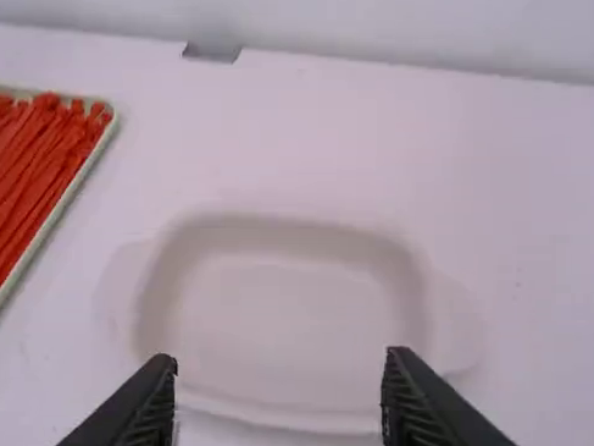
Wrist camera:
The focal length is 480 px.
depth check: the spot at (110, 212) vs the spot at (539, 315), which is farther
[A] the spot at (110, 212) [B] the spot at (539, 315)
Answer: [A] the spot at (110, 212)
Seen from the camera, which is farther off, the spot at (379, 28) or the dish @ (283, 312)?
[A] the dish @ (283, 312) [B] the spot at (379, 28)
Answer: [B] the spot at (379, 28)
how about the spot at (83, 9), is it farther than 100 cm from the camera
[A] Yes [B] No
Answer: [B] No
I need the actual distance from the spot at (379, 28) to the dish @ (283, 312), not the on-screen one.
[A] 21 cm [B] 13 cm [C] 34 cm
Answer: [C] 34 cm
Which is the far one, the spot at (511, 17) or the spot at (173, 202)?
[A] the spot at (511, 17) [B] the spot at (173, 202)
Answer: [A] the spot at (511, 17)
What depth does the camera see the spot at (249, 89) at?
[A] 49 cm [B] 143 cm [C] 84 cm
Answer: [A] 49 cm
